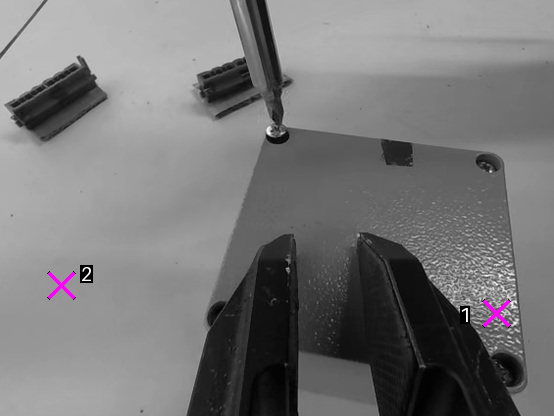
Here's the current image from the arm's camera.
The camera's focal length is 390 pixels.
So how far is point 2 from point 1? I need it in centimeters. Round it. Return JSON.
{"result_cm": 16}
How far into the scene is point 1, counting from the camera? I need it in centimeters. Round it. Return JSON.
{"result_cm": 9}
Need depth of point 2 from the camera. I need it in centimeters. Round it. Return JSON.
{"result_cm": 16}
